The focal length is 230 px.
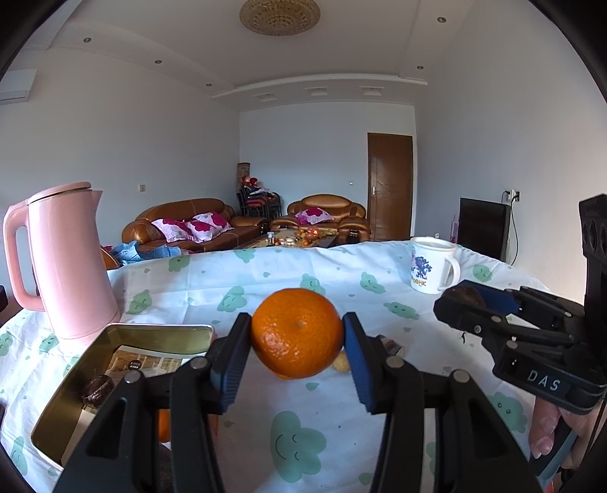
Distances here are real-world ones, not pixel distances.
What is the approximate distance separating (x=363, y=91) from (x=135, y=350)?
447.5 cm

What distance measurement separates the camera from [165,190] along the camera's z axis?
2687 millimetres

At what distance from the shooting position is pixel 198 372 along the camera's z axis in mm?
69

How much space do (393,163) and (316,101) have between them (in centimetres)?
191.6

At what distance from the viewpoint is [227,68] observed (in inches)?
96.30

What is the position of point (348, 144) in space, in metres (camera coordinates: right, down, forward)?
(0.964, -2.151, 3.893)

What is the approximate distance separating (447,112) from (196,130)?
3701 mm

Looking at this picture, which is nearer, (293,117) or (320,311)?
(320,311)

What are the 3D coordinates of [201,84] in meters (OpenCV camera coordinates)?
(-1.544, -2.828, 2.711)

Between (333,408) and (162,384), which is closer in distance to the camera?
(162,384)

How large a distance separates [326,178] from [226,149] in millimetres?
2008

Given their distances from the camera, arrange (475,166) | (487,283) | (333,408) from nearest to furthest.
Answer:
(333,408)
(487,283)
(475,166)

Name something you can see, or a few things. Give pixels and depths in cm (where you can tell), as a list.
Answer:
- pink kettle [65, 262]
- open metal tin [76, 374]
- small orange [164, 425]
- dark round fruit [98, 387]
- white mug [433, 266]: 37.6 cm
- round table [304, 436]: 14.8 cm

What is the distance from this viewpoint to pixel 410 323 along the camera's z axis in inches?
11.93

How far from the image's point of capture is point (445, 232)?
2629mm

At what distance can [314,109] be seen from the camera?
3846 millimetres

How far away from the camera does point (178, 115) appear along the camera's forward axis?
2.614m

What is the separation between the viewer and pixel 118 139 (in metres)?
1.800
